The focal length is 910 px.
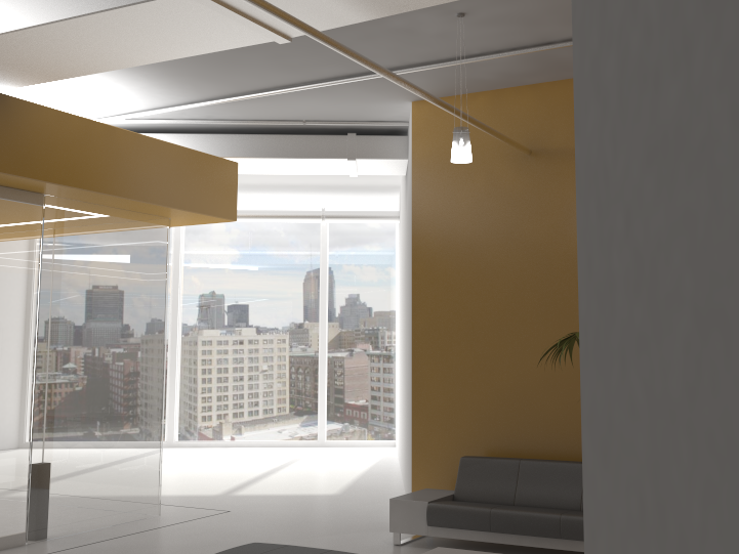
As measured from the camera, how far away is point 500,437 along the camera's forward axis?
9079 mm

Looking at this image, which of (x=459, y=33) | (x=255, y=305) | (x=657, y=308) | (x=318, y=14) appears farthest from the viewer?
(x=255, y=305)

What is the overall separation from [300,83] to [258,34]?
281 centimetres

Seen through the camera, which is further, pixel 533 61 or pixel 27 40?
pixel 533 61

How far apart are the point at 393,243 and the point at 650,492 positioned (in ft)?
54.9

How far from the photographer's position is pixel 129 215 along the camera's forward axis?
989 cm

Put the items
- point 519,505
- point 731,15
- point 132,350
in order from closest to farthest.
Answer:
point 731,15, point 519,505, point 132,350

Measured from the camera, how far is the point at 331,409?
17.6 metres

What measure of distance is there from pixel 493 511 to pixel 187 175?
4.83m

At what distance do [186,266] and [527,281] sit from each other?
10.2 metres

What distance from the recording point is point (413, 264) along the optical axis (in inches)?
383

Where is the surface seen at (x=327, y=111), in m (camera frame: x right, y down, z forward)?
(-0.48, -1.89, 10.33)

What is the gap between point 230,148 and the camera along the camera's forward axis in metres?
11.1

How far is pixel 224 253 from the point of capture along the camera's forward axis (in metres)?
17.9

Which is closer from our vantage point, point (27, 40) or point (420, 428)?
point (27, 40)

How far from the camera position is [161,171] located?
962 centimetres

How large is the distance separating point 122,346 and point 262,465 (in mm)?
5523

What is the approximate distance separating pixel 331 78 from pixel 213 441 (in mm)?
10251

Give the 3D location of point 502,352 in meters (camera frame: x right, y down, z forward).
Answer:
(1.34, 0.76, 9.14)

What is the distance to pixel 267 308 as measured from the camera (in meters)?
17.8

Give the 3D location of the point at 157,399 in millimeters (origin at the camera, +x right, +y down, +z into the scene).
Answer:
(-2322, 1344, 10168)

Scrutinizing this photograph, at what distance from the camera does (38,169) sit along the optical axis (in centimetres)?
828
